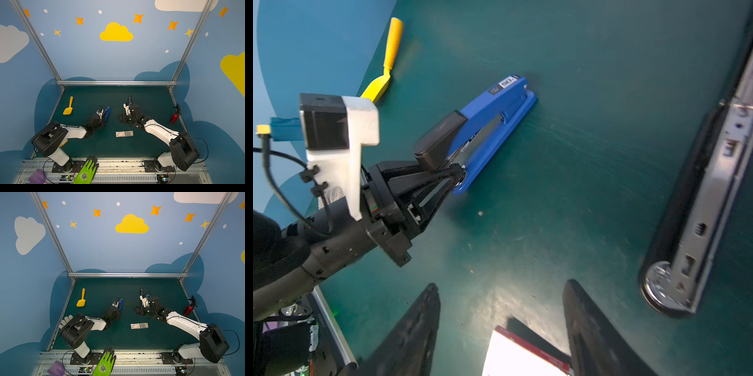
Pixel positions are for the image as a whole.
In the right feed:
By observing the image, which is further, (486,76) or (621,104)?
(486,76)

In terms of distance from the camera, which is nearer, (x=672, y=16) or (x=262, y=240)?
(x=262, y=240)

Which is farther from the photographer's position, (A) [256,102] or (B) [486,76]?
(A) [256,102]

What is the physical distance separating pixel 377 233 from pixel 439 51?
1.136 ft

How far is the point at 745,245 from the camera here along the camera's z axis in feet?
0.50

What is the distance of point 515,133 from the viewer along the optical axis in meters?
0.26

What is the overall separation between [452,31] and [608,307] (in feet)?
1.49

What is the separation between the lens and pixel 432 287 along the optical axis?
0.302 feet

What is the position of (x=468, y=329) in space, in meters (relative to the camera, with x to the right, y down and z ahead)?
(-0.039, 0.143, 0.240)

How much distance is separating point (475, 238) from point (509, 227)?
0.05 meters

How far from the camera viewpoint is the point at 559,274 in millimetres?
206

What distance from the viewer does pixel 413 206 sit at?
0.21 m

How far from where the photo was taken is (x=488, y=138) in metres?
0.26

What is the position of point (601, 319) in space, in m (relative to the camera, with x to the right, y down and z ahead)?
(0.033, 0.041, 0.075)

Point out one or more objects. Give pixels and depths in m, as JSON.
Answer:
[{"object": "black stapler", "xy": [714, 182], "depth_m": 0.145}]

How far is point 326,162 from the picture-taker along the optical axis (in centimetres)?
14.9

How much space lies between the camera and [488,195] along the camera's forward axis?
26.2 centimetres

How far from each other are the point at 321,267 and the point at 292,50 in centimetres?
55.0
